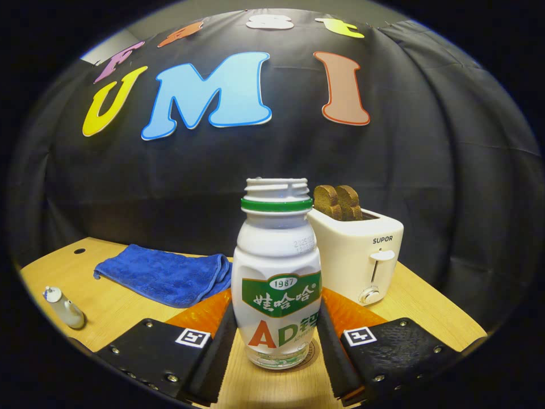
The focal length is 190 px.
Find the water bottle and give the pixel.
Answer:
[277,272]

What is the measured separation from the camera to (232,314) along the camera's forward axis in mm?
96

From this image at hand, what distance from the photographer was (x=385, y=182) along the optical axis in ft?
1.390

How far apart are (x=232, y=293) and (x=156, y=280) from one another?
0.296 metres

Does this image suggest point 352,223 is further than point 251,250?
Yes

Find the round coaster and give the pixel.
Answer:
(311, 352)

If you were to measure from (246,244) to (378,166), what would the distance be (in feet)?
1.518

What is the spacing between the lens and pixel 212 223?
1.392 feet

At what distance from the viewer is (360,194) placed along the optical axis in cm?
43.0

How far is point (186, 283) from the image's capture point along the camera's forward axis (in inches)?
11.46

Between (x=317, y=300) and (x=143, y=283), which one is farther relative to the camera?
(x=143, y=283)

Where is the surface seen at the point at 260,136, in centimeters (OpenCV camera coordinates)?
(-2.7, -17.4, 38.2)

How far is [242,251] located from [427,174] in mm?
573

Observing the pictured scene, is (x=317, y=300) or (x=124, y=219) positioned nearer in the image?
(x=317, y=300)

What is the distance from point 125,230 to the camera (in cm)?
43.1

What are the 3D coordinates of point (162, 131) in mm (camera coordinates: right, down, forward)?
(-275, -209, 361)

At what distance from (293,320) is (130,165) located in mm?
541

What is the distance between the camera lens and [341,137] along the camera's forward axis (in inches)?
15.74

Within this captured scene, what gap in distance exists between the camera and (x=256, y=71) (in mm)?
348
